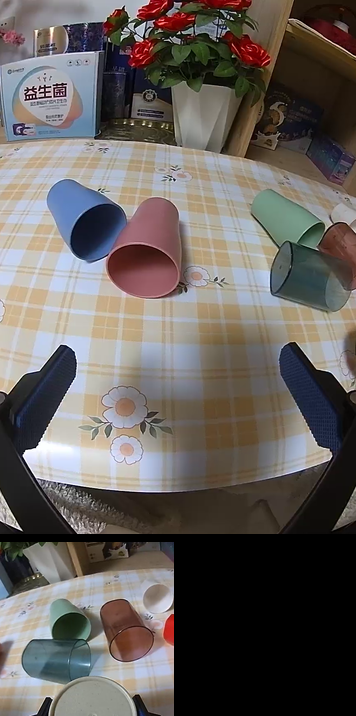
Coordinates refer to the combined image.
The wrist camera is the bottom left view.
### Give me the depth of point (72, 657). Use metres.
Approximately 0.253m.

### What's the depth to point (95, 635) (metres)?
Maybe 0.329m.

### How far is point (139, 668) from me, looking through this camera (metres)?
Its depth is about 0.250m.

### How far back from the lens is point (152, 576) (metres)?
0.469m, roughly.

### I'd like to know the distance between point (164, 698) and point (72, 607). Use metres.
0.211m

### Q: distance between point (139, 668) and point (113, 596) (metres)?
0.223m or so.

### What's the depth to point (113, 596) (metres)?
Somewhere near 0.422m.

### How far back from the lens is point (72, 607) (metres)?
About 0.305m.

